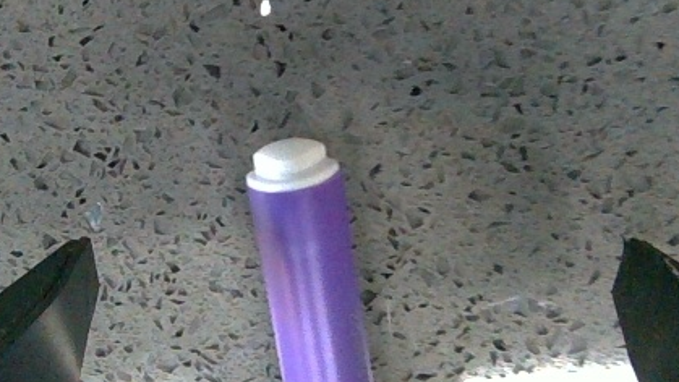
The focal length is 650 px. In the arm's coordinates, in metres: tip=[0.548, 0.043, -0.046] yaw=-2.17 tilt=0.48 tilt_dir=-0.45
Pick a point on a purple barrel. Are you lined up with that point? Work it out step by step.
Purple barrel: at (297, 188)
Where the gripper would land: (344, 260)
Error right in the picture ≈ -0.008 m
Error up in the picture ≈ 0.012 m
Picture right, in the arm's axes = (cos(yaw), sin(yaw)) = (cos(-2.17), sin(-2.17)) = (-0.564, -0.826)
Picture up, in the arm's axes = (-sin(yaw), cos(yaw)) = (0.826, -0.564)
Move = error right × picture right + error up × picture up = -0.008 × (-0.564, -0.826) + 0.012 × (0.826, -0.564) = (0.014, 0.000) m
Goal = tip + move = (0.548, 0.043) + (0.014, 0.000) = (0.562, 0.043) m
Distance to move = √(0.014² + 0.000²) = 0.014 m
Lined up (within 0.02 m)? 0.014 < 0.02, so yes
